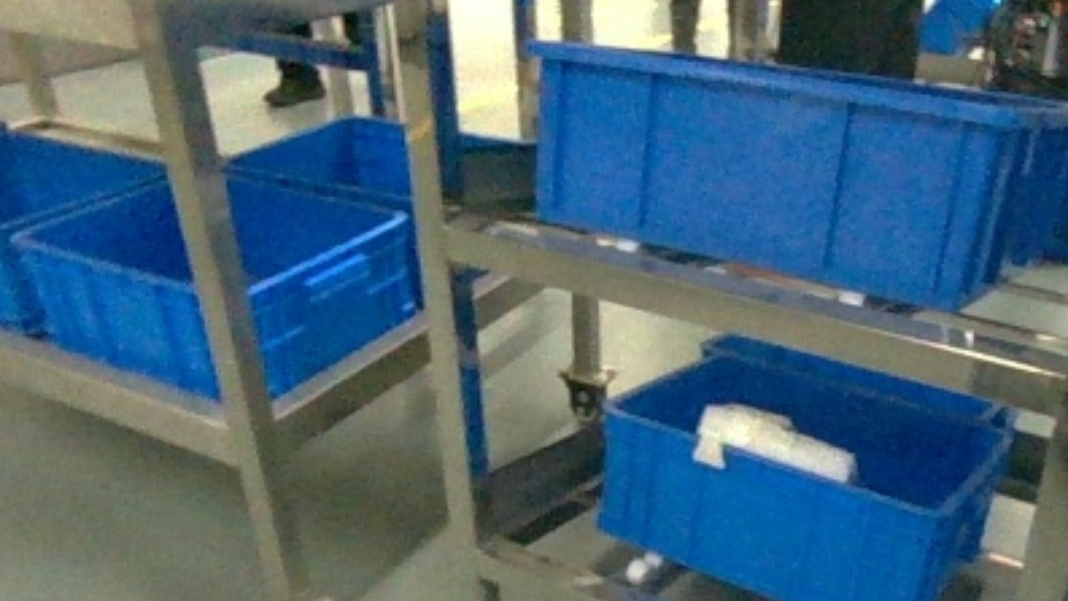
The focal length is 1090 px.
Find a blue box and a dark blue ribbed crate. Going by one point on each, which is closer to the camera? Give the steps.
Blue box: at (327, 262), depth ~ 140.7 cm
Dark blue ribbed crate: at (861, 553), depth ~ 117.8 cm
Comparison: 117.8 < 140.7
Closer: dark blue ribbed crate
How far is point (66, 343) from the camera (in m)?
1.510
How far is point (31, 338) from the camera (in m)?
1.539
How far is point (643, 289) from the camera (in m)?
1.011
